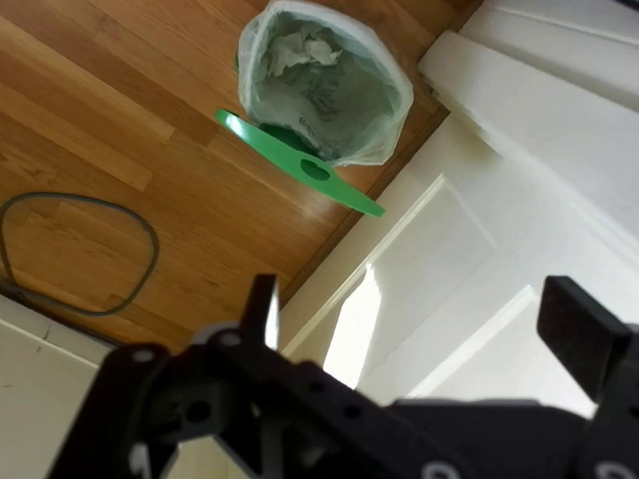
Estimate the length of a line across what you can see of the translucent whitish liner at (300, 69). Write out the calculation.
Real size: about 29.7 cm
Edges: (239, 37), (403, 123)
Size in the image = sqrt((403 - 239)^2 + (123 - 37)^2) = 185 px
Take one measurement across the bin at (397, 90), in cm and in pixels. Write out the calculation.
Real size: about 28.0 cm
Edges: (239, 77), (402, 127)
Size in the image = sqrt((402 - 239)^2 + (127 - 77)^2) = 170 px
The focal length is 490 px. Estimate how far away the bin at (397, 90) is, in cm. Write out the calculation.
Distance = focal length * real size / size in the image = 490 * 28.0 / 170 = 80.7 cm
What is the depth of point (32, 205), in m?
1.076
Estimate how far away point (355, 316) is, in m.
0.999
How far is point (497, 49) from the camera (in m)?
0.775
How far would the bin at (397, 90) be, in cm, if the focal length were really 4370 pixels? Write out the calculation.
Distance = focal length * real size / size in the image = 4370 * 28.0 / 170 = 719.8 cm
